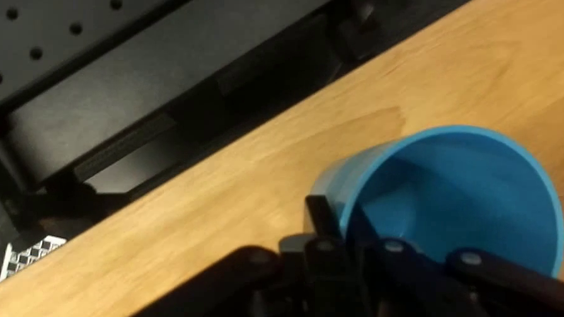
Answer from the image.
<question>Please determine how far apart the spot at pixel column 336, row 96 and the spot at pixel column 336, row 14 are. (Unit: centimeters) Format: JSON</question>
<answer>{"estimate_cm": 6.2}</answer>
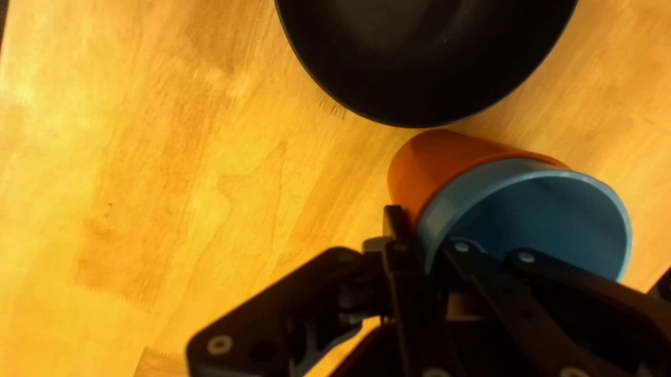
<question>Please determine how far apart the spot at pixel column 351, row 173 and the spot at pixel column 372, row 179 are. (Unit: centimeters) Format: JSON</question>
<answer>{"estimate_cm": 1.8}</answer>
